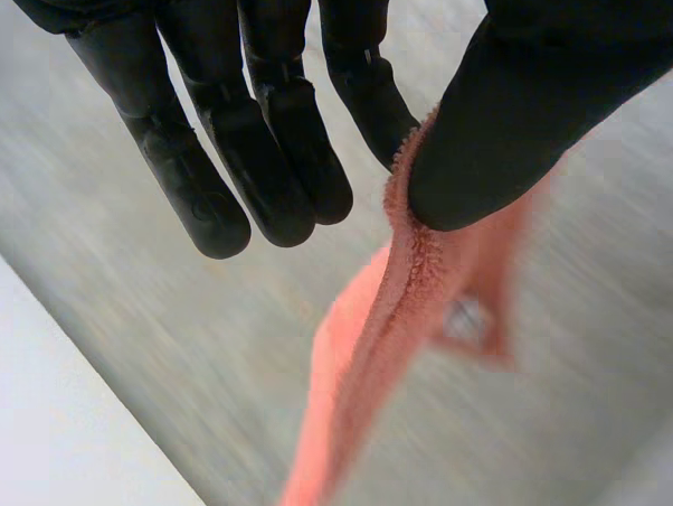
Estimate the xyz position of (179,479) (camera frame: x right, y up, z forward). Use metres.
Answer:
(-0.205, -0.295, 0.568)

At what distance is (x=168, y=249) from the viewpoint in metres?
0.642

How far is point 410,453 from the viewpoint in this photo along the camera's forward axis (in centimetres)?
55.9

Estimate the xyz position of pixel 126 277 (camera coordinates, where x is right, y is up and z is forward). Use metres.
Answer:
(-0.308, -0.035, 0.641)

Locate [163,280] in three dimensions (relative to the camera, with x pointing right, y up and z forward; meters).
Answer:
(-0.250, -0.040, 0.634)

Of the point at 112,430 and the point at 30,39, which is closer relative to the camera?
the point at 112,430

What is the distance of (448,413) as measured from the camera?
56.2 centimetres

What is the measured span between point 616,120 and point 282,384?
58.9cm

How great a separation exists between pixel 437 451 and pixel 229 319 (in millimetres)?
325

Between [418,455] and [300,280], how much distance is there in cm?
27.4

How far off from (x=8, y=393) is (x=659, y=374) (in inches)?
31.05

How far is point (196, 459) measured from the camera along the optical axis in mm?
585

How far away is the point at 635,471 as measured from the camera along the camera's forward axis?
1.685ft

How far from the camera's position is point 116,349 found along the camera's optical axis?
0.624 m

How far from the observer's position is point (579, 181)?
0.597 m

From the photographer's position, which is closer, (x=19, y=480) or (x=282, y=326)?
(x=19, y=480)

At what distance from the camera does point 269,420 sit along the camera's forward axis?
0.584m

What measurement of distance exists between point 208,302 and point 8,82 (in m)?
0.524

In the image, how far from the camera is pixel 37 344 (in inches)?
23.11

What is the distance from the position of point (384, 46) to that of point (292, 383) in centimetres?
51.4
